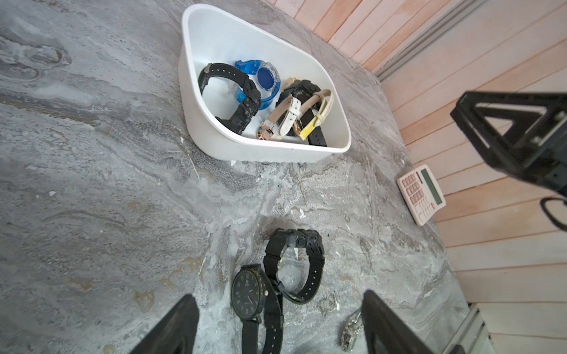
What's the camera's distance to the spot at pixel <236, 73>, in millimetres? Approximately 261 mm
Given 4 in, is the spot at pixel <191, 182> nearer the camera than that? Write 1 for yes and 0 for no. 0
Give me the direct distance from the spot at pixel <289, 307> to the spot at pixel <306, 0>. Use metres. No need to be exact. Approximately 0.59 m
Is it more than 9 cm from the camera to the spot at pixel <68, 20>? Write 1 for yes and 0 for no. 1
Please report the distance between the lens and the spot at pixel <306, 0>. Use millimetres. Approximately 509 mm
